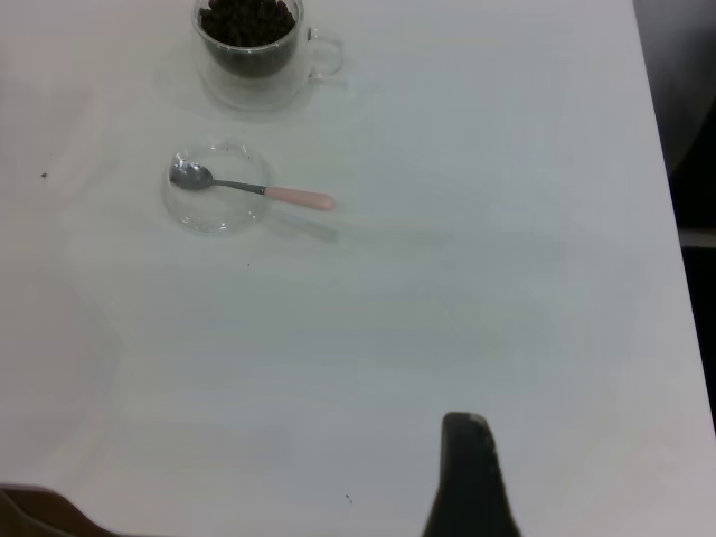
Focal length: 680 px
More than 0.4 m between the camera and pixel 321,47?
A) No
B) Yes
B
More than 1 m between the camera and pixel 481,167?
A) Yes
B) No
B
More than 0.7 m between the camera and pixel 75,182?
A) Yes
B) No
B
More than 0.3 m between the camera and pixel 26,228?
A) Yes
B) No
A
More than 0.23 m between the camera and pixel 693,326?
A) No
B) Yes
B
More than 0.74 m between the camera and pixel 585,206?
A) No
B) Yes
A
